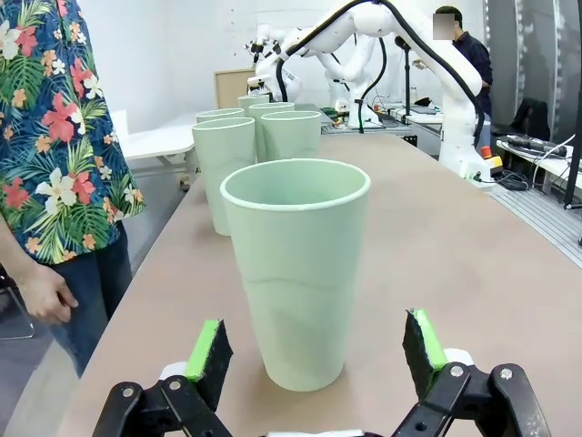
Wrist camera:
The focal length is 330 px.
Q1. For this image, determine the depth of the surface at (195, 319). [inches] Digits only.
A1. 12.7

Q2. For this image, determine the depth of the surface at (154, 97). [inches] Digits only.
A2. 104.1

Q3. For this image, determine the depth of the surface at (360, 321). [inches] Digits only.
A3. 12.2

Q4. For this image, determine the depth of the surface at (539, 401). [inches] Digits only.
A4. 7.6

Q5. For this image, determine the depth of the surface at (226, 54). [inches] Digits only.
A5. 122.9

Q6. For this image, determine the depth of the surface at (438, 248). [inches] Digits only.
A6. 16.5

